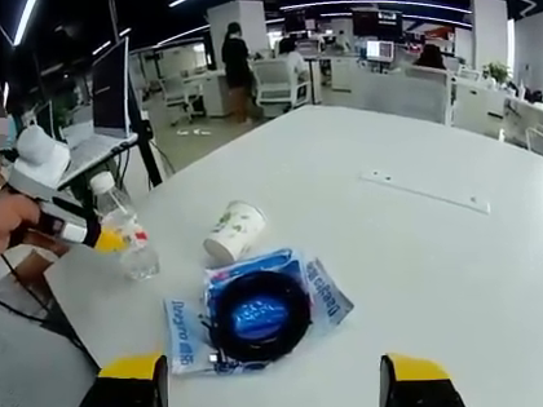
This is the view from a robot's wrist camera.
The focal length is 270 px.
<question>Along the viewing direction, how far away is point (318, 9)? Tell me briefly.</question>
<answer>188.1 in from the camera.</answer>
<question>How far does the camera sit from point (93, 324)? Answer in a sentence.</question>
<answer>That's 11.9 in.</answer>
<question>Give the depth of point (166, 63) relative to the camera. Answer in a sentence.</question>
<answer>It's about 192.5 in away.</answer>
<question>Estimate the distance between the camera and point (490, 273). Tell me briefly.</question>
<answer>Looks like 11.8 in.</answer>
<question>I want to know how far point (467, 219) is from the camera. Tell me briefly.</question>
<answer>Roughly 16.2 in.</answer>
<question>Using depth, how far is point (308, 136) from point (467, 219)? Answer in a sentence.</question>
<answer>It's about 20.8 in.</answer>
